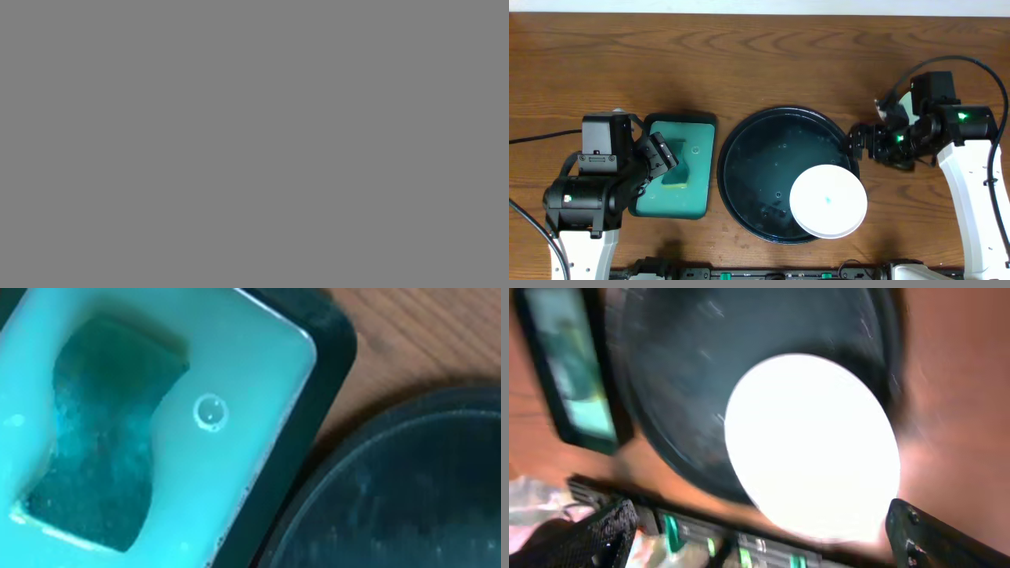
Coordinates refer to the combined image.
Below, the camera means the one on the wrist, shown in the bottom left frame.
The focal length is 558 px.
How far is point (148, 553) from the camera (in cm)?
32.5
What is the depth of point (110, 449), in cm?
31.7
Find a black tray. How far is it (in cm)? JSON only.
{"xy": [474, 551], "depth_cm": 37.9}
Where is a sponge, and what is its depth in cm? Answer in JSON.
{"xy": [106, 434], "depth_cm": 31.6}
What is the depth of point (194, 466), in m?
0.33
